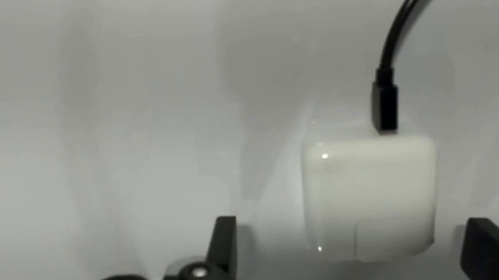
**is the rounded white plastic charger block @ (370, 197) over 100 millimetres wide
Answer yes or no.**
No.

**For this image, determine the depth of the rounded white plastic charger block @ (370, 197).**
147 millimetres.

